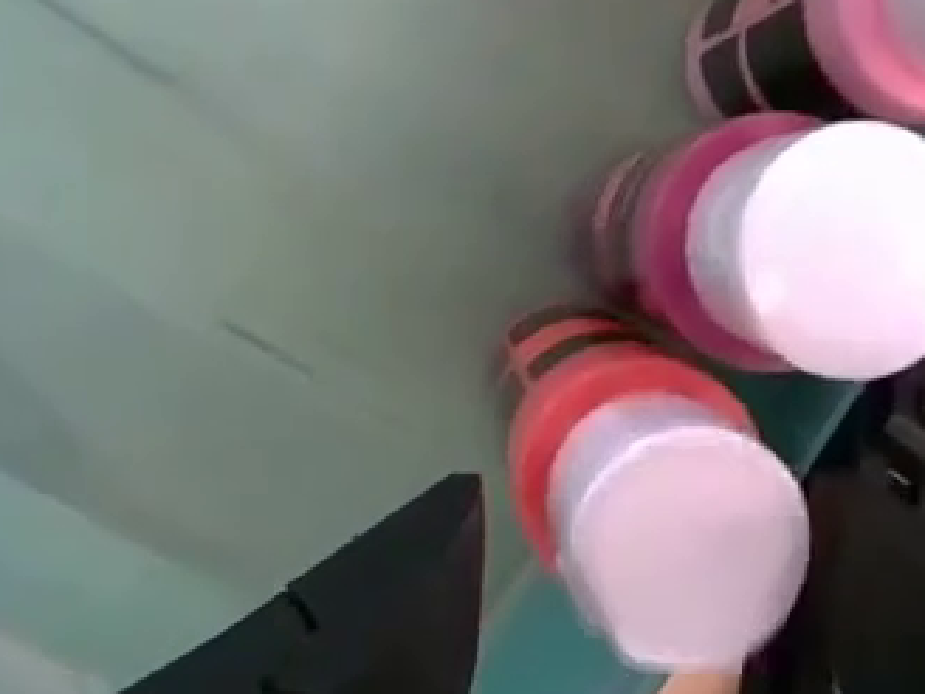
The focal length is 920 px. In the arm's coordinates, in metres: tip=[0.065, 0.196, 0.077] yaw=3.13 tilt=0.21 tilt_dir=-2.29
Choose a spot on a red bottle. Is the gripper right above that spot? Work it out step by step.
Red bottle: at (652, 526)
Where the gripper would land: (668, 519)
Offset right in the image ~ -0.005 m
Offset up in the image ~ 0.005 m
Image right, in the arm's axes = (cos(yaw), sin(yaw)) = (cos(3.13), sin(3.13)) = (-1.000, 0.012)
Image up, in the arm's axes = (-sin(yaw), cos(yaw)) = (-0.012, -1.000)
Move = offset right * image right + offset up * image up = -0.005 * (-1.000, 0.012) + 0.005 * (-0.012, -1.000) = (0.005, -0.005) m
Goal = tip + move = (0.065, 0.196) + (0.005, -0.005) = (0.070, 0.191) m
Length of the move = sqrt(0.005**2 + (-0.005)**2) = 0.007 m
Lined up (within 0.02 m)? 0.007 < 0.02, so yes
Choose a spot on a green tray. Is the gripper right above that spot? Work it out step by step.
Green tray: at (23, 286)
Where the gripper would land: (668, 519)
Offset right in the image ~ -0.106 m
Offset up in the image ~ 0.019 m
Image right, in the arm's axes = (cos(yaw), sin(yaw)) = (cos(3.13), sin(3.13)) = (-1.000, 0.012)
Image up, in the arm's axes = (-sin(yaw), cos(yaw)) = (-0.012, -1.000)
Move = offset right * image right + offset up * image up = -0.106 * (-1.000, 0.012) + 0.019 * (-0.012, -1.000) = (0.106, -0.020) m
Goal = tip + move = (0.065, 0.196) + (0.106, -0.020) = (0.171, 0.176) m
Length of the move = sqrt(0.106**2 + (-0.020)**2) = 0.108 m
Lined up (within 0.02 m)? 0.108 >= 0.02, so no
